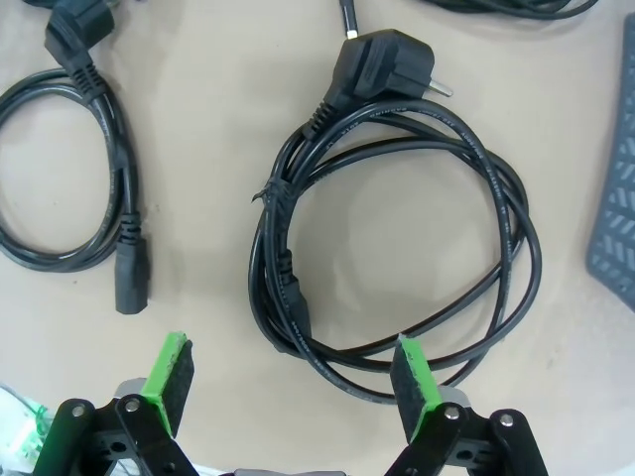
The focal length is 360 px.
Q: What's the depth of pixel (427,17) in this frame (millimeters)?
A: 158 mm
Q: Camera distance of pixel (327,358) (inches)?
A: 7.3 in
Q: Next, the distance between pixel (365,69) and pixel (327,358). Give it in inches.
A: 5.6 in
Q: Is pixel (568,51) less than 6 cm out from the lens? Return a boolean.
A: False
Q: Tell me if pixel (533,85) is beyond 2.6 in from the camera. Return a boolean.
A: True
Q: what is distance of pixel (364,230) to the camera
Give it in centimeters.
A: 19.6 cm
